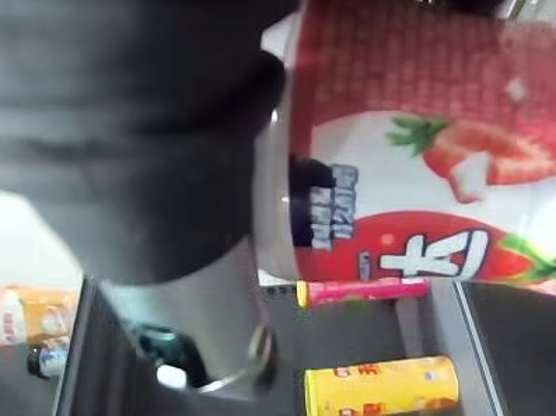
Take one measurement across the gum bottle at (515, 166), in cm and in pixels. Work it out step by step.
True span ≈ 5.2 cm
Edge pixels: (505, 284), (528, 24)
Span in pixels = sqrt((528 - 505)^2 + (284 - 24)^2) = 261 px
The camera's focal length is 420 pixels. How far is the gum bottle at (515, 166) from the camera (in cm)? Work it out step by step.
Depth = focal length * true span / span in pixels = 420 * 5.2 / 261 = 8.4 cm
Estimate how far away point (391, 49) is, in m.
0.08
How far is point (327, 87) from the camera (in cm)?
7.4
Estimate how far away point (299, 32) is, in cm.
7.6
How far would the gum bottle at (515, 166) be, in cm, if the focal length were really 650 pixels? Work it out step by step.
Depth = focal length * true span / span in pixels = 650 * 5.2 / 261 = 13.0 cm
